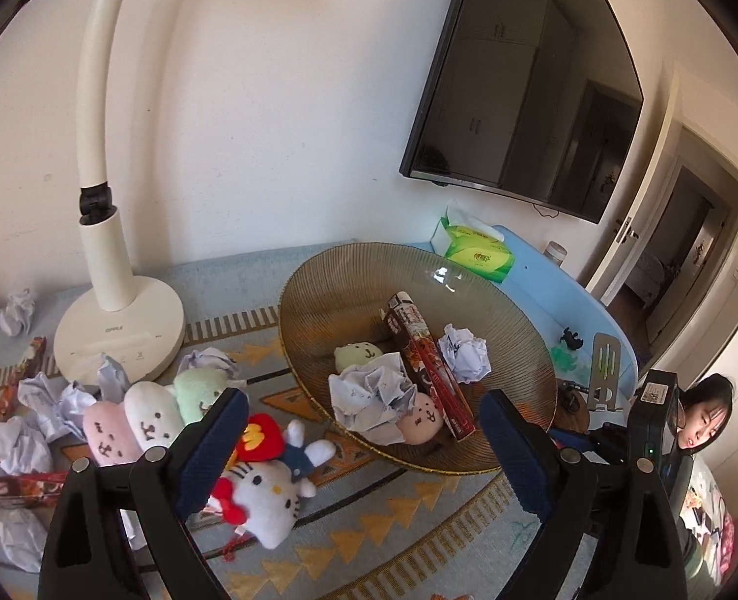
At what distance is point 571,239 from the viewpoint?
104.0cm

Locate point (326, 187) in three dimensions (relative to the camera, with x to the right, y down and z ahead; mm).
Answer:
(-57, -151, 382)

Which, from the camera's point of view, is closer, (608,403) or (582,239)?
(608,403)

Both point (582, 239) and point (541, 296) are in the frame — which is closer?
point (541, 296)

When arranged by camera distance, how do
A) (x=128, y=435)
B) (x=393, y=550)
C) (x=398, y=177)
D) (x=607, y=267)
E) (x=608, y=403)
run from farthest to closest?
(x=607, y=267)
(x=398, y=177)
(x=608, y=403)
(x=393, y=550)
(x=128, y=435)

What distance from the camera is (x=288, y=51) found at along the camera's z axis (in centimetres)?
23.3

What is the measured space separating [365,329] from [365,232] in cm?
20.5

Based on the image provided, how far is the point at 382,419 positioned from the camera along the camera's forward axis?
18.6 cm

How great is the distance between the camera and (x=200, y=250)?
0.337 metres

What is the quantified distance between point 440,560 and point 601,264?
1.798 meters

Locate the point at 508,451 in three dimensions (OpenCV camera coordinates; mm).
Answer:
(44, 47, 79)

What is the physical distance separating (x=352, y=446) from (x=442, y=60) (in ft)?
1.225

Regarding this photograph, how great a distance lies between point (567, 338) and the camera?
42.4 centimetres

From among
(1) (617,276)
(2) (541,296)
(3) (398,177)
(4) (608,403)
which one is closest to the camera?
(4) (608,403)

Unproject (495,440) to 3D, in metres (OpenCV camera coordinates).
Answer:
(0.043, 0.047, 0.088)

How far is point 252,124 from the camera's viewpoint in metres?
0.274

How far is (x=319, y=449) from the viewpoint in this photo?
187 millimetres

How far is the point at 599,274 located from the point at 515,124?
60.78 inches

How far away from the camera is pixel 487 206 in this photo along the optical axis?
1.967 feet

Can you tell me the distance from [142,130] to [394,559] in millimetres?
440

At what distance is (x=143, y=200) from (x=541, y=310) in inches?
25.01

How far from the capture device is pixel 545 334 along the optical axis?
441 mm

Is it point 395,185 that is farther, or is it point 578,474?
point 395,185
